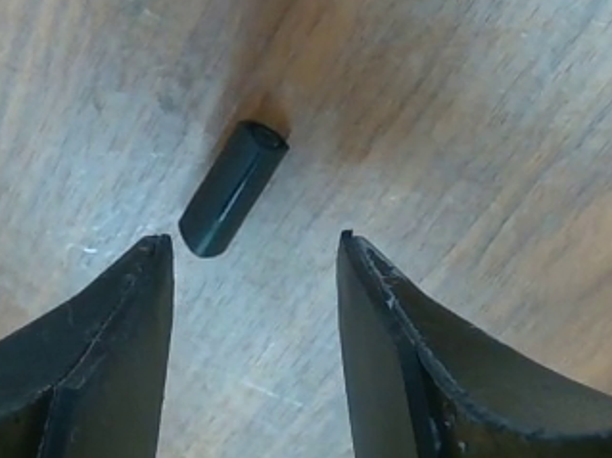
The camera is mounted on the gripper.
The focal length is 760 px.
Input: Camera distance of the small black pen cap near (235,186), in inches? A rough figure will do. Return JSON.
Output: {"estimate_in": 6}
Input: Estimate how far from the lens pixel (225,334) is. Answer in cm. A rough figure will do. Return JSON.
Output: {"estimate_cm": 19}
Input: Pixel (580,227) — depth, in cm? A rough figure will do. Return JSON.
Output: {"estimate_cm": 17}
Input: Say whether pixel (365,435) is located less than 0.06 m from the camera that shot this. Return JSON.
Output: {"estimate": false}
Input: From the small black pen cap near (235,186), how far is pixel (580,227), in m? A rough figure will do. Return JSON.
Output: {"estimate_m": 0.08}
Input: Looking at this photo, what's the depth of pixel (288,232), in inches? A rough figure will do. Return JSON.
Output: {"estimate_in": 7}
